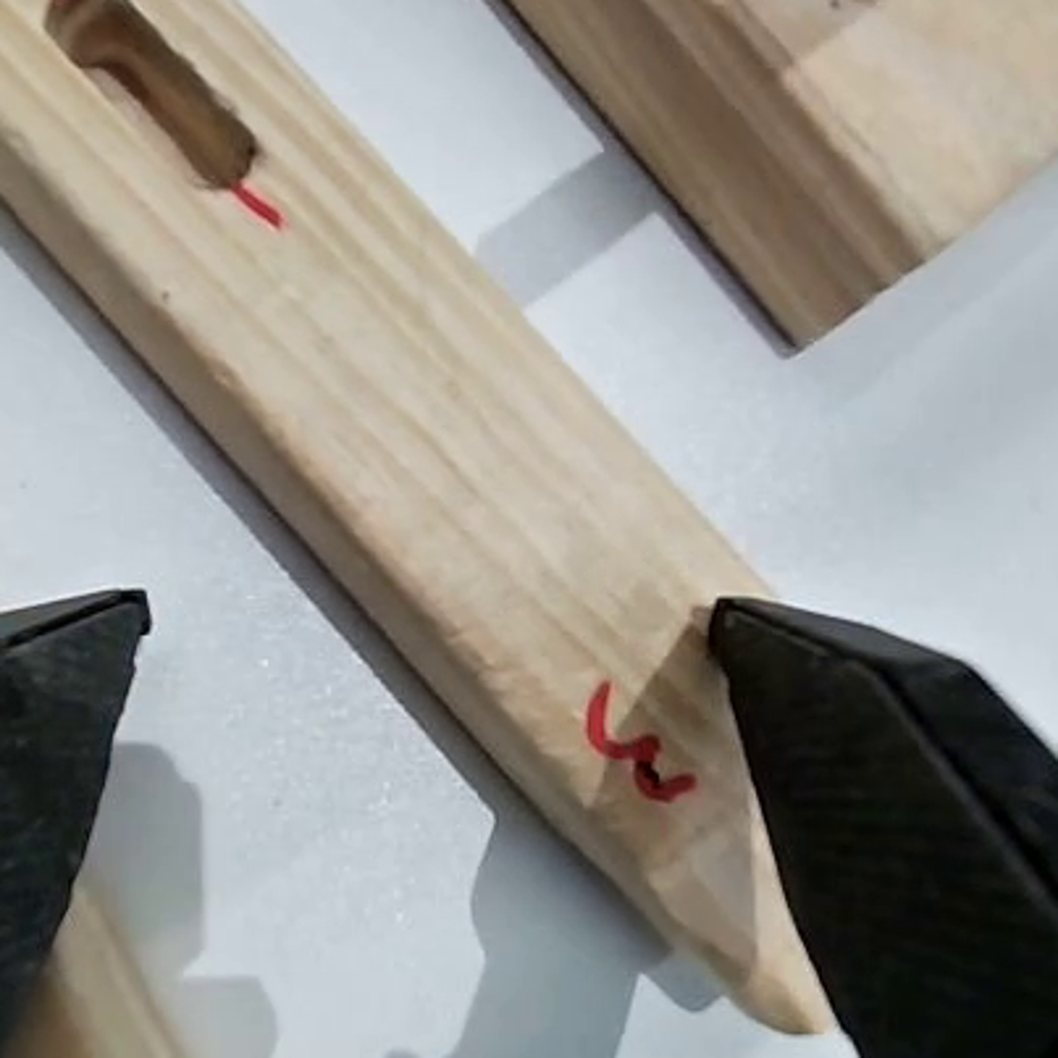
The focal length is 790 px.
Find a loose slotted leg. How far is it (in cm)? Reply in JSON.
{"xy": [360, 389], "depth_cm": 10.5}
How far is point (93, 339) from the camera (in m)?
0.12
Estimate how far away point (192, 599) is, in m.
0.11
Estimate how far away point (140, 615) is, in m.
0.09
